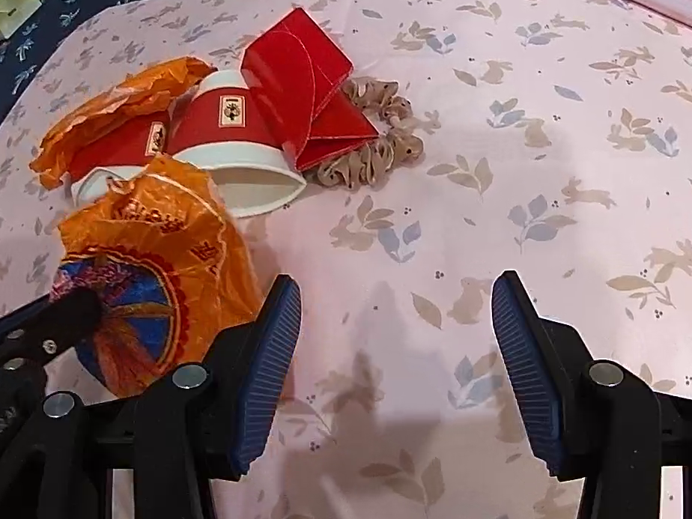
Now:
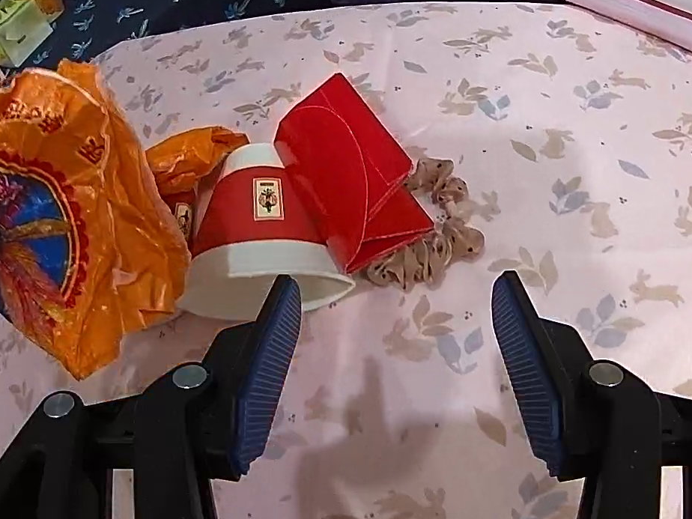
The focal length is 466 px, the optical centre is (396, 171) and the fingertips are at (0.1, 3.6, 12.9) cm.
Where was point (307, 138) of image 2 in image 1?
[269, 63]
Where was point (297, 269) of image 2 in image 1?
[255, 163]
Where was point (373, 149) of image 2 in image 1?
[320, 58]
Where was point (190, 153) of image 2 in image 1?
[166, 73]
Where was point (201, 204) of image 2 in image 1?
[174, 125]
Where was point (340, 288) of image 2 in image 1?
[292, 188]
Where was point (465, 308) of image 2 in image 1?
[405, 204]
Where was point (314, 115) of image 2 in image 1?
[275, 39]
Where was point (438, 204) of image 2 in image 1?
[384, 120]
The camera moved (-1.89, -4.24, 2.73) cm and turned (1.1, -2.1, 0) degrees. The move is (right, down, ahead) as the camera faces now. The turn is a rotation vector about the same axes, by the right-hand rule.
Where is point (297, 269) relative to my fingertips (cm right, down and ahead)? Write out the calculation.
In image 1: (255, 163)
Lens distortion: small
Corrected for the turn = (255, 163) rotated by (-1.1, 2.1, 0) degrees = (273, 172)
Disparity in y = 172 - 269 = -97 px
Pixels from centre = 172 - 171 = 1 px
Depth = (focal length · move down - pixels from centre · move ahead) / disparity = (466 · (-4.24) - 1 · 2.73) / (-97) = (-1975.84 - 2.73) / (-97) = -1978.57 / (-97) = 20.4 cm
Right of the camera ≈ -4.5 cm
Down from the camera ≈ 4.4 cm
From the fingertips = (right, down, depth) - fingertips = (-4.5, 4.4, 20.4) - (0.1, 3.6, 12.9) = (-4.6, 0.8, 7.5) cm
If I closed now, would that point be between the fingertips? no
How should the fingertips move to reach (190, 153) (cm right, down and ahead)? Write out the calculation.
In image 1: (166, 73)
Lens distortion: too large to triangulate
Estimated depth ≈ 22.1 cm
Right of the camera ≈ -10.5 cm
Down from the camera ≈ -0.9 cm
From the fingertips = (right, down, depth) - fingertips = (-10.5, -0.9, 22.1) - (0.1, 3.6, 12.9) = (-10.6, -4.5, 9.2) cm
If I closed now, would that point be between the fingertips? no
